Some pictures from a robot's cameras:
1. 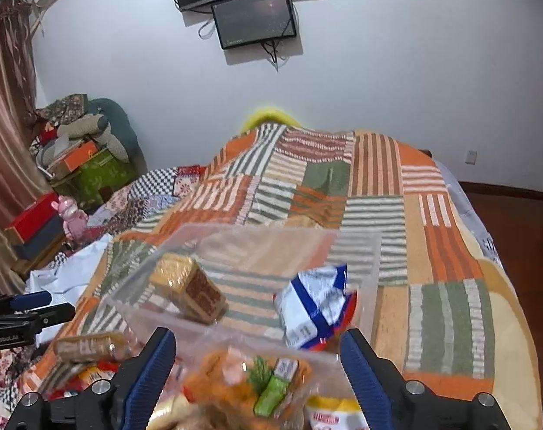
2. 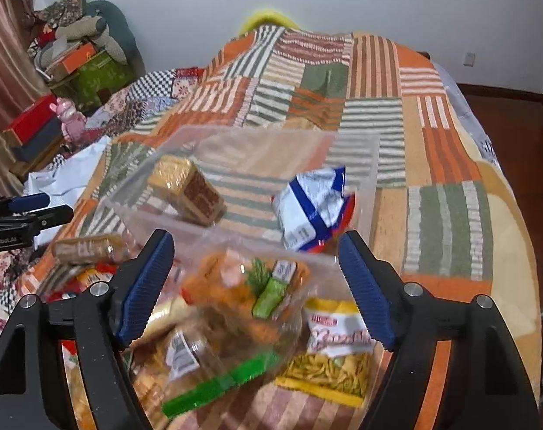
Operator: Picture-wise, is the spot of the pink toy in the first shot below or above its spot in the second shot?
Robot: below
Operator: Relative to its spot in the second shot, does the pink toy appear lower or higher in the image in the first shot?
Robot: lower
